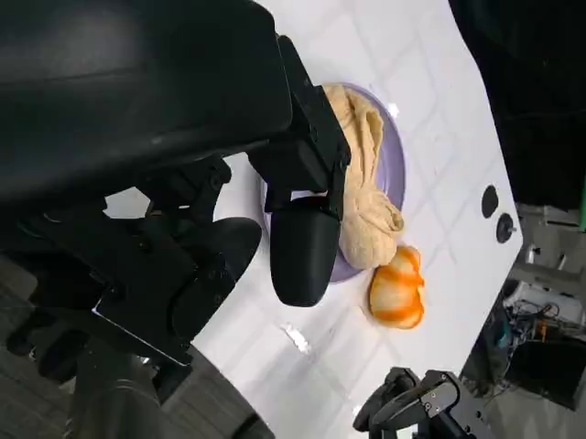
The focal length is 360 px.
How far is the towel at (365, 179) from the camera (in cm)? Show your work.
Actual size ≈ 17.7 cm
Edge pixels: (357, 92), (375, 267)
Apparent size = √((375 - 357)² + (267 - 92)²) = 176 px
Distance = focal length × actual size / apparent size = 360 × 17.7 / 176 = 36.2 cm
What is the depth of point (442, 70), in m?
0.49
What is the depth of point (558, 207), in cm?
91.8
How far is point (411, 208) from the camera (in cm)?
48.3
